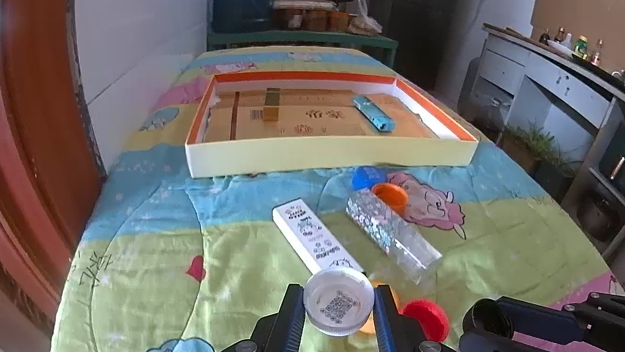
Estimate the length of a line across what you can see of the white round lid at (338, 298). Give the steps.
Actual size: about 3.1 cm
Opposite edges: (338, 266), (338, 336)
Size in pixels = 336 - 266 = 70 px
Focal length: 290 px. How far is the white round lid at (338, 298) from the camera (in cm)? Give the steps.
Distance from the camera = focal length * actual size / size in pixels = 290 * 3.1 / 70 = 12.8 cm
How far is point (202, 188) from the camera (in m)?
0.22
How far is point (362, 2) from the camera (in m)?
0.99
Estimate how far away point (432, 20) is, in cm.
181.5
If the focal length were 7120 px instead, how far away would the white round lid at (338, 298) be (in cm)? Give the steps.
Distance from the camera = focal length * actual size / size in pixels = 7120 * 3.1 / 70 = 315.3 cm
